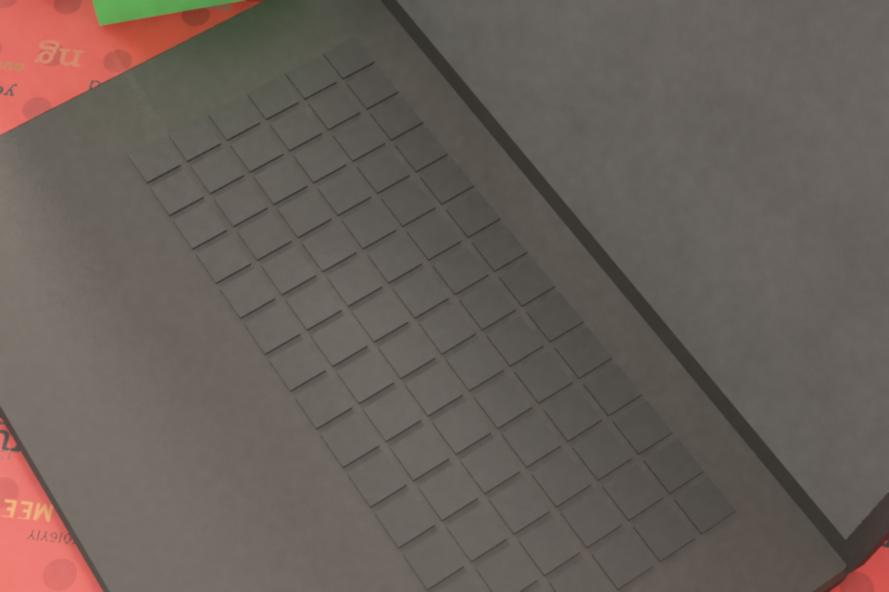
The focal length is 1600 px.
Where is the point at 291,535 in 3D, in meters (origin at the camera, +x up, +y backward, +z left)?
(-0.088, -0.587, 0.056)

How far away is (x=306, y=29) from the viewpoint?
2.294 ft

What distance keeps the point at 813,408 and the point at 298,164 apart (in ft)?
0.77

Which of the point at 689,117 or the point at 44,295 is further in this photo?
the point at 44,295

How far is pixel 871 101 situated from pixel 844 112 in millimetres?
12

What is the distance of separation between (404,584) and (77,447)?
0.14 metres

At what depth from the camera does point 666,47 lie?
56.8 cm

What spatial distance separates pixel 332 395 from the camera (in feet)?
2.01

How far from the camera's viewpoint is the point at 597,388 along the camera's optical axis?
2.016 feet

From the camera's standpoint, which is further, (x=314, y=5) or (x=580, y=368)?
(x=314, y=5)

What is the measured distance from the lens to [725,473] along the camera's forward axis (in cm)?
59.9

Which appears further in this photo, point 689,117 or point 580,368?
point 580,368

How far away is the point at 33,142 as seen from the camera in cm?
67.0

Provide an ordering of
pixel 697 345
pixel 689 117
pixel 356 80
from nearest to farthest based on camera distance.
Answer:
pixel 689 117 → pixel 697 345 → pixel 356 80

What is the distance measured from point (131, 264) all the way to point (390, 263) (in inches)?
4.09

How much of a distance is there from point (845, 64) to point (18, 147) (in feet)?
1.13

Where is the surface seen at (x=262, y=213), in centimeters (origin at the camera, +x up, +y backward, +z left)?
(3.4, -65.4, 7.4)

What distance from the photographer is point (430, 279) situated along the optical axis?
637 mm

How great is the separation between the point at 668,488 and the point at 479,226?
13.3 cm

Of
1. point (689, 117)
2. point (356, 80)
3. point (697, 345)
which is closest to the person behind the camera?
point (689, 117)

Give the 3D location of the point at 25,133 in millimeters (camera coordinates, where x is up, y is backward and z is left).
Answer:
(68, -673, 176)

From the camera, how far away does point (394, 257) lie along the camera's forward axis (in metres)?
0.64

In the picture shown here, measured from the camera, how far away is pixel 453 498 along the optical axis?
0.59 metres
